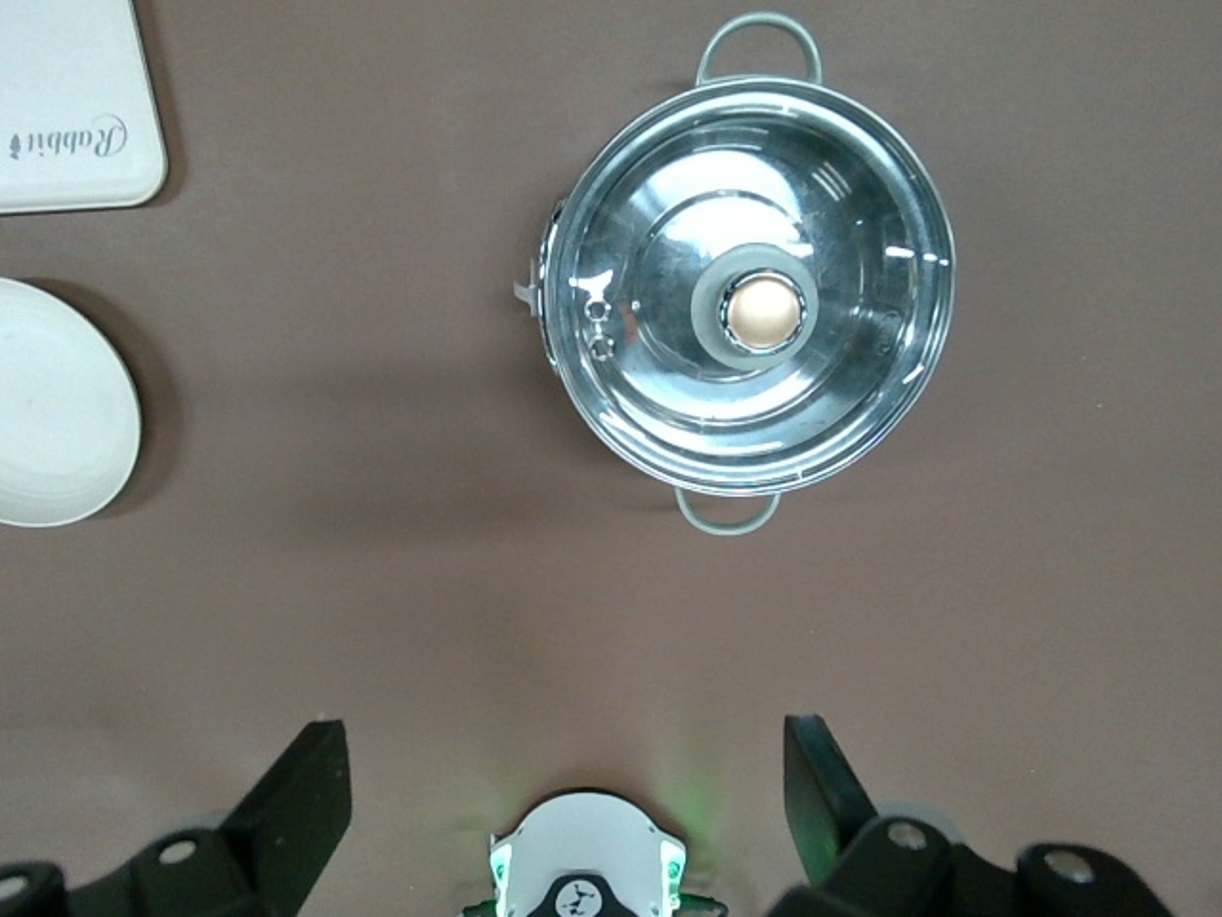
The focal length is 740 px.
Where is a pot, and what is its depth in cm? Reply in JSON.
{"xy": [739, 291], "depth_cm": 38.3}
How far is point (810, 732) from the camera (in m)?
0.136
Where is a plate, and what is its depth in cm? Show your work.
Pixel: (69, 409)
Edges: (70, 308), (70, 522)
Span in the image = 522 - 308 = 214 px
True span ≈ 17.2 cm
Depth = focal length · true span / span in the image = 740 · 17.2 / 214 = 59.5 cm
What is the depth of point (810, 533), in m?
0.617
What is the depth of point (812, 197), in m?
0.496
